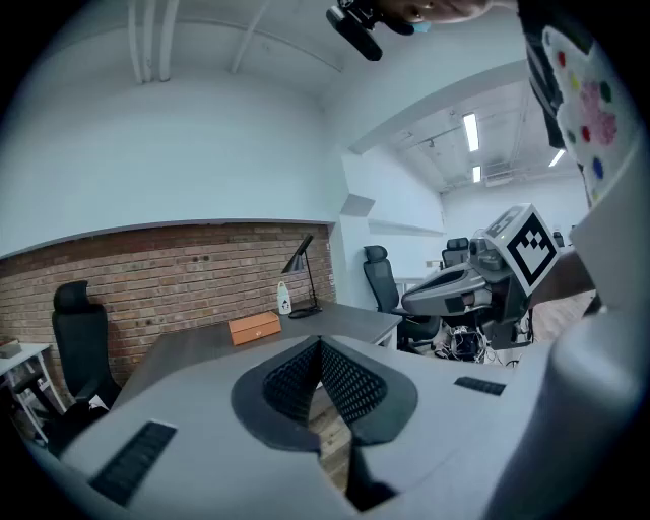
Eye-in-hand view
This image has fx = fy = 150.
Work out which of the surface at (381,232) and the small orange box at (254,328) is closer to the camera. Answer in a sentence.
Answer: The small orange box at (254,328) is nearer.
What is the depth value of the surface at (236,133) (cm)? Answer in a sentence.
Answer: I'd say 90 centimeters.
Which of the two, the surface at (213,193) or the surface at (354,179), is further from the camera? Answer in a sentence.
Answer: The surface at (354,179) is further.
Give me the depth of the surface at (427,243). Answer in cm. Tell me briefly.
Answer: Looks like 368 centimeters.
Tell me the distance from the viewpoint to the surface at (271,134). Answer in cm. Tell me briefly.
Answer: Maybe 108 centimeters.
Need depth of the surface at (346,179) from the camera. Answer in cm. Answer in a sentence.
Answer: I'd estimate 127 centimeters.
